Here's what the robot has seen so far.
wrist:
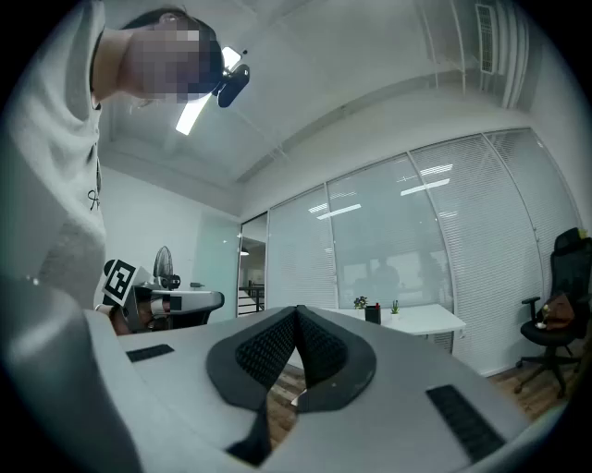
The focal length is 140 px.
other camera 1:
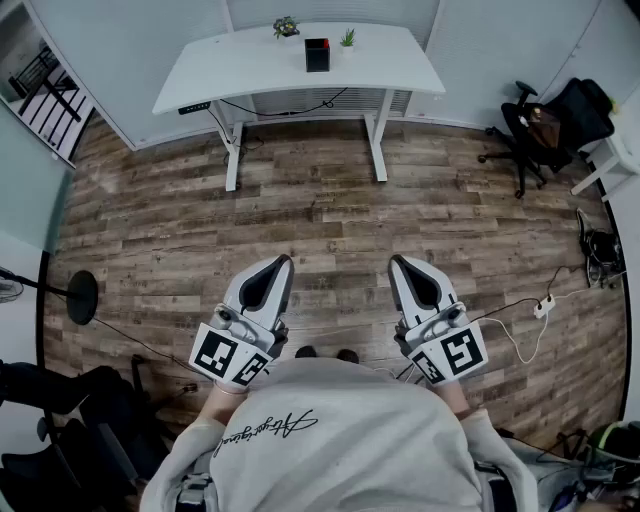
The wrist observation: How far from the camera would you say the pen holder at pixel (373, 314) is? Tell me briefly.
0.69 metres from the camera.
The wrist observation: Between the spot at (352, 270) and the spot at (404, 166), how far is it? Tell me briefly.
approx 1.25 metres
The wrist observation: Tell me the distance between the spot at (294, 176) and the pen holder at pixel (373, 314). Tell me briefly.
2.12 metres
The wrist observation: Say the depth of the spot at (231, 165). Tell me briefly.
2.59 metres or so.
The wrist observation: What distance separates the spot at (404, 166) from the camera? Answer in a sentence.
Its depth is about 1.18 metres.
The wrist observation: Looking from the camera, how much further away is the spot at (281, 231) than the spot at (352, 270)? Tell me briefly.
Roughly 0.74 metres.
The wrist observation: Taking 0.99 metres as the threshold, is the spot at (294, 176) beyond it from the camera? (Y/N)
Y
